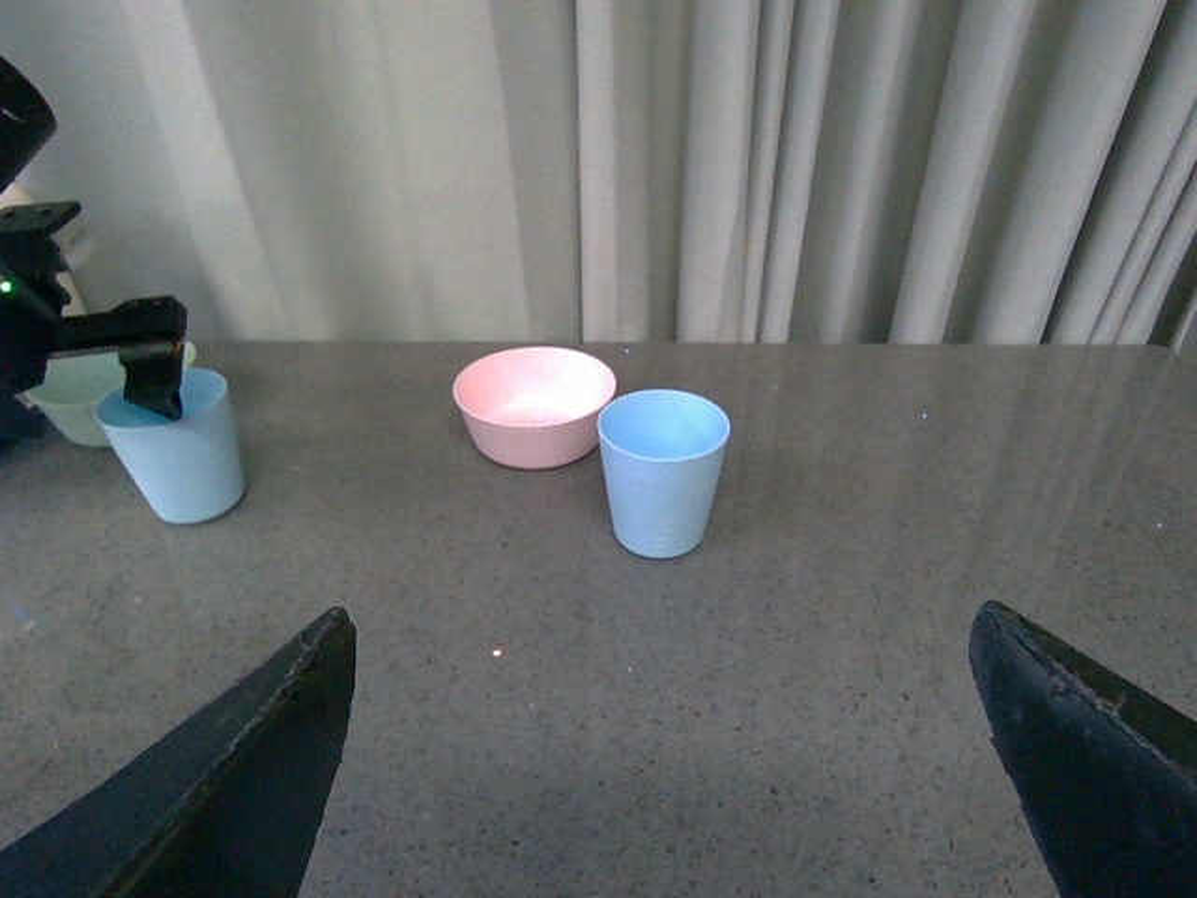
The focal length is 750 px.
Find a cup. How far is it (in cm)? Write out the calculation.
Location: (663, 438)
Endpoints: (633, 551), (673, 392)
Apparent span = sqrt((673 - 633)^2 + (551 - 392)^2) = 164 px
Physical span ≈ 10.3 cm
Depth = focal length * physical span / apparent span = 750 * 10.3 / 164 = 47.1 cm
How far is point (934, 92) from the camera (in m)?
0.616
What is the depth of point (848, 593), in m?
0.436
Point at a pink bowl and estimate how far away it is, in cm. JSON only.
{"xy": [530, 401], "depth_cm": 61.0}
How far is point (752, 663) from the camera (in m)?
0.393
